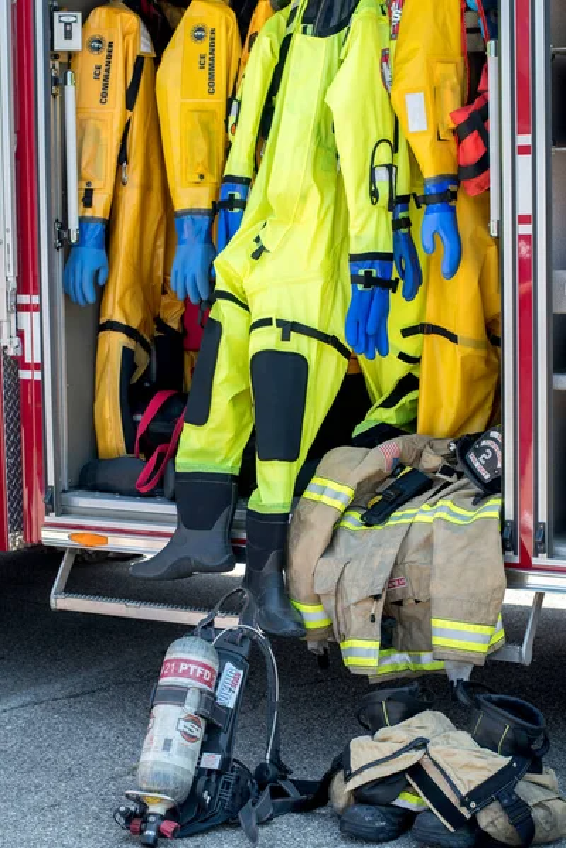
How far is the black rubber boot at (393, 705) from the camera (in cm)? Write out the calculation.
Endpoints: (358, 723), (430, 693)
Actual size ≈ 21.0 cm
Size in the image = √((430 - 358)² + (723 - 693)²) = 78 px
Focal length ≈ 2390 px
Depth = focal length · actual size / size in the image = 2390 · 21.0 / 78 = 643.5 cm
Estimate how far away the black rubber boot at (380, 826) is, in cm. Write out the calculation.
Endpoints: (339, 820), (411, 825)
Actual size ≈ 18.8 cm
Size in the image = √((411 - 339)² + (825 - 820)²) = 72 px
Depth = focal length · actual size / size in the image = 2390 · 18.8 / 72 = 624.1 cm
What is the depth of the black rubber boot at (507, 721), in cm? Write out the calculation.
Endpoints: (454, 694), (549, 740)
Actual size ≈ 27.2 cm
Size in the image = √((549 - 454)² + (740 - 694)²) = 106 px
Depth = focal length · actual size / size in the image = 2390 · 27.2 / 106 = 613.3 cm
